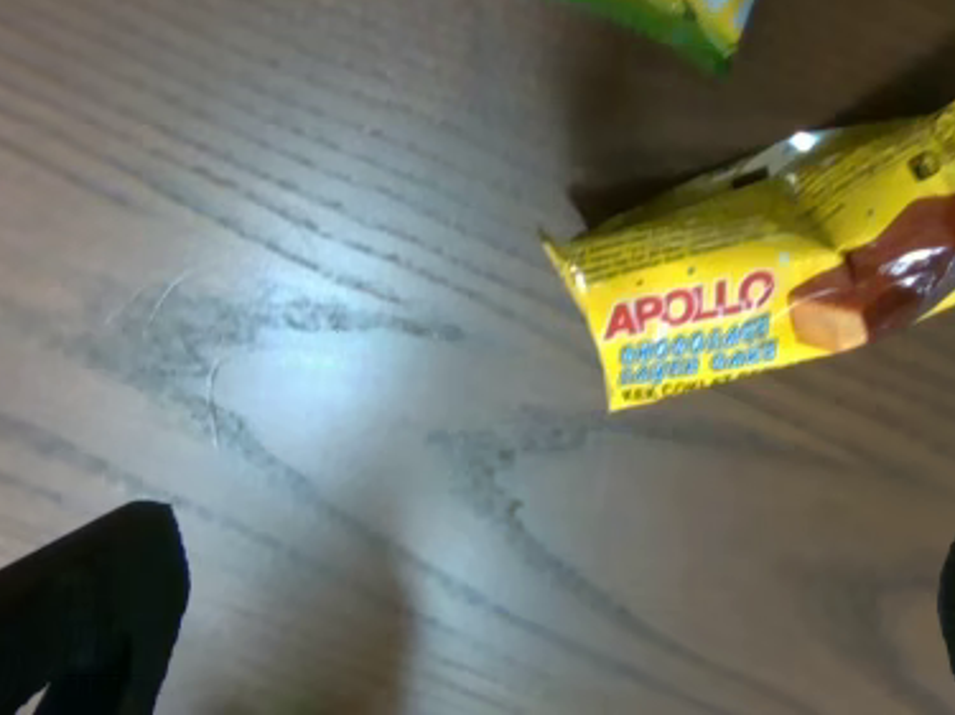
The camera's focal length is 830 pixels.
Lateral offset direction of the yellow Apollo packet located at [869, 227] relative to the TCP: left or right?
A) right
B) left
A

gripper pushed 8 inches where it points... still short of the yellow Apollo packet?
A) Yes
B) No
B

